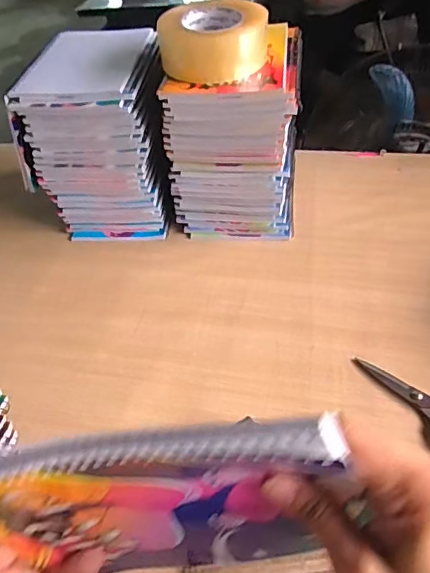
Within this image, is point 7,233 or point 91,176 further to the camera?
point 7,233

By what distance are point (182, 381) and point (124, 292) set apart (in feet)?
0.56

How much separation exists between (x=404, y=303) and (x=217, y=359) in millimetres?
246

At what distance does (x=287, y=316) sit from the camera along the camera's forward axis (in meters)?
0.61

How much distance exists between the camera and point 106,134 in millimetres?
624

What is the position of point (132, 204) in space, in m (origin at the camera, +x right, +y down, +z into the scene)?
(-0.122, -0.121, 0.708)

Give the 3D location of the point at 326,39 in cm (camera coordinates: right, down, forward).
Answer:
(53.6, -119.3, 234.5)

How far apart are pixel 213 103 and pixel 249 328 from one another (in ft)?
0.89

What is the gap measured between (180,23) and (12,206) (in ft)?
1.60

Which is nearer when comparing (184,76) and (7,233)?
(184,76)

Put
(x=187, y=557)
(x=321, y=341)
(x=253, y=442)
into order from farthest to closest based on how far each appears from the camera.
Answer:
(x=321, y=341) → (x=187, y=557) → (x=253, y=442)

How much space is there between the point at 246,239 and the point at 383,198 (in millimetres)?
235

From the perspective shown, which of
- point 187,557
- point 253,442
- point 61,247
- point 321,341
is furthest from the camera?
point 61,247

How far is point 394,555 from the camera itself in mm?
196

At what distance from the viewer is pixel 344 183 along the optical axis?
821mm

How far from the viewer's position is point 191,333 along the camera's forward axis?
608 millimetres

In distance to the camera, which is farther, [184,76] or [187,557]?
[184,76]

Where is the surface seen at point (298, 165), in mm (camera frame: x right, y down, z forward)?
(148, -214, 861)

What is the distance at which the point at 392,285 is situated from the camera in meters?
0.64

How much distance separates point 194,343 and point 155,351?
1.92 inches

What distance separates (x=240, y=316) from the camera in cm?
61.7

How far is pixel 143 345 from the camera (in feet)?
1.97

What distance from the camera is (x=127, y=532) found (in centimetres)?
26.7
